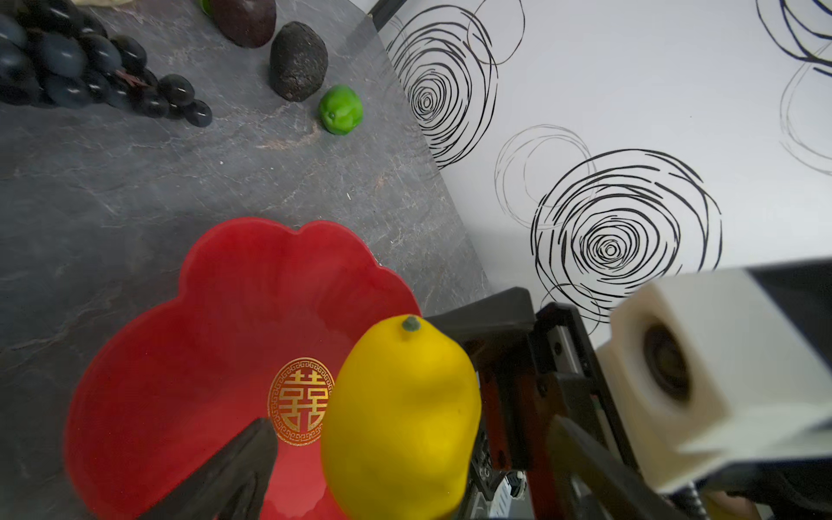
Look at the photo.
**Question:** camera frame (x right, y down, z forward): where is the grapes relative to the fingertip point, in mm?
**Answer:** (-173, -146, 50)

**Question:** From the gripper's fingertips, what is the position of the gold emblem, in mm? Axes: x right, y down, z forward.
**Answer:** (-88, 50, 131)

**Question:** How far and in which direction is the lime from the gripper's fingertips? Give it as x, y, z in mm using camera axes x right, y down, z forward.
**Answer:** (-88, -223, 254)

